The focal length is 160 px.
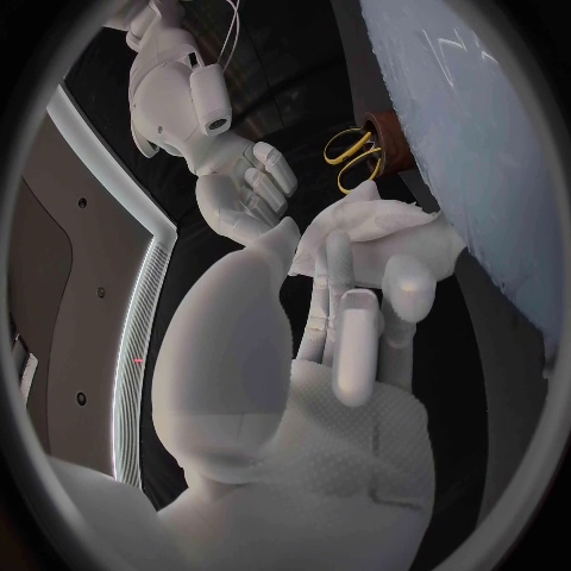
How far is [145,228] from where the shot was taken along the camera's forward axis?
1021mm

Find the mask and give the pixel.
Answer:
(380, 233)

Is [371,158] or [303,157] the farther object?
[303,157]

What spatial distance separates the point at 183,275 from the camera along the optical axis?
3.399ft

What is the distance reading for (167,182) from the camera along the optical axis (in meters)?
1.002

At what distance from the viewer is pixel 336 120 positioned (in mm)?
785

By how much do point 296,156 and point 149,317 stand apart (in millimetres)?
1433

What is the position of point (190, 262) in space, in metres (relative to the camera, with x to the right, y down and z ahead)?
(-0.707, -0.144, 1.053)

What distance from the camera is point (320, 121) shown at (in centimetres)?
79.5

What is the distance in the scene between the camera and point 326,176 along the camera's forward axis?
74.7 centimetres

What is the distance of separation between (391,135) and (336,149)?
0.824 m

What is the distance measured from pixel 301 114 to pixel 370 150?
2.842 feet

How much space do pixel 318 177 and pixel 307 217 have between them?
0.224 m

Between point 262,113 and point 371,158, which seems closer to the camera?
point 371,158

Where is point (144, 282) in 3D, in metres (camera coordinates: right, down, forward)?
(-1.145, -0.027, 0.991)

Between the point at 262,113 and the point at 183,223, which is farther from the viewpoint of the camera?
the point at 183,223

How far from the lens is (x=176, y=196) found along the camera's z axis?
112.2 cm

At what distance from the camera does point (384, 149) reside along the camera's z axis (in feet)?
0.555

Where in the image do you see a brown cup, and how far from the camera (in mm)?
(390, 133), 158 mm
